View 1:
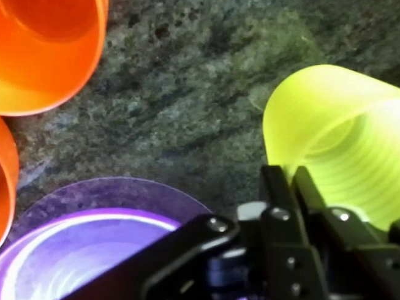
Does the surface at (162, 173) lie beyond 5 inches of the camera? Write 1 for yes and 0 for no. 1
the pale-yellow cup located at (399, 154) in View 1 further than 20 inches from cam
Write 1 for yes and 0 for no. 0
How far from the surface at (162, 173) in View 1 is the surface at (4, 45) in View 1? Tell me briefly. Approximately 4.7 inches.
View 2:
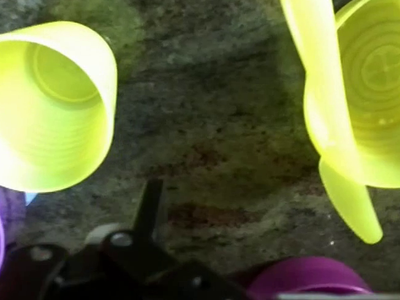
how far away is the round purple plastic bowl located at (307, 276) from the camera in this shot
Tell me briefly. Its depth is about 12.5 inches.
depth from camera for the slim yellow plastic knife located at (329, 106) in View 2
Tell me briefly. Close to 9.2 inches.
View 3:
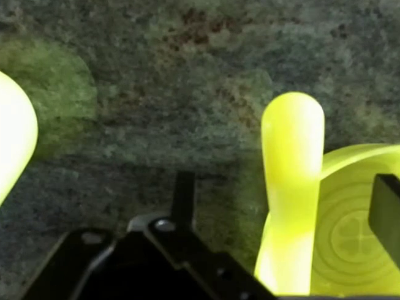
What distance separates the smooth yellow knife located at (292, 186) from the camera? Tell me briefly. About 6.5 inches.
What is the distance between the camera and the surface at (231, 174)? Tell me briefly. 8.8 inches, roughly.
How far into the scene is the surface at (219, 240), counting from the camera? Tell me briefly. Depth: 9.2 inches.
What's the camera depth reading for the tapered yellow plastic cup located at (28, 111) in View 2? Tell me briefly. Somewhere near 10.4 inches.
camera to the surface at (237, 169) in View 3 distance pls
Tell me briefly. The depth is 8.8 inches.
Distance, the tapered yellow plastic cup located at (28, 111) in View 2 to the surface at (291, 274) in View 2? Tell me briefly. It comes to 8.2 inches.
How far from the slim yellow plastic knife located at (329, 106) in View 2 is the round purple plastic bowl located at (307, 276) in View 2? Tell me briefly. That's roughly 5.5 inches.
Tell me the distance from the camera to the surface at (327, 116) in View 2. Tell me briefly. Close to 9.4 inches.
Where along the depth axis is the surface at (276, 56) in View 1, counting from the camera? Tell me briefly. About 10.3 inches.
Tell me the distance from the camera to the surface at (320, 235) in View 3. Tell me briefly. Around 9.0 inches.
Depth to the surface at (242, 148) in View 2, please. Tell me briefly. Around 12.1 inches.
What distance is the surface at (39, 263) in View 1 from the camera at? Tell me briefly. I'd say 12.2 inches.
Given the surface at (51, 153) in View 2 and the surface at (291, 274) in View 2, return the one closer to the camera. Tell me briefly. The surface at (51, 153) in View 2 is closer.
